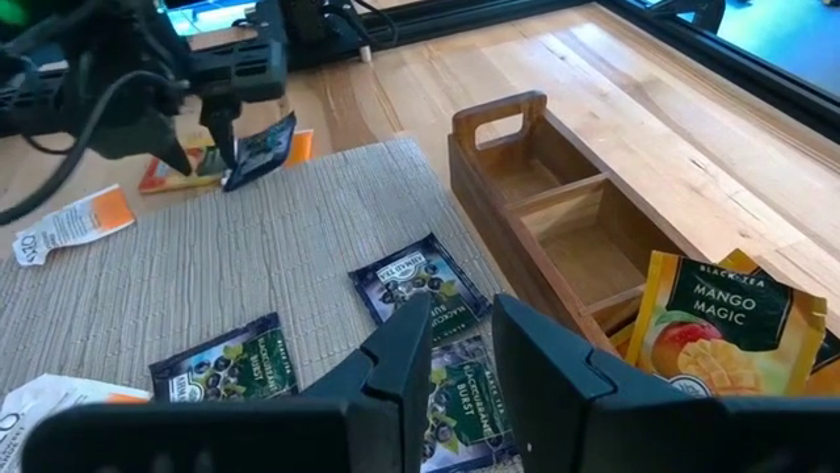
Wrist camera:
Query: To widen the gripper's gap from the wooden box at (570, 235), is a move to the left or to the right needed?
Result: left
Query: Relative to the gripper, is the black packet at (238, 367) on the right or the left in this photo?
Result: left
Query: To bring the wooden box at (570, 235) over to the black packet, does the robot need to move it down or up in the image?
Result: down
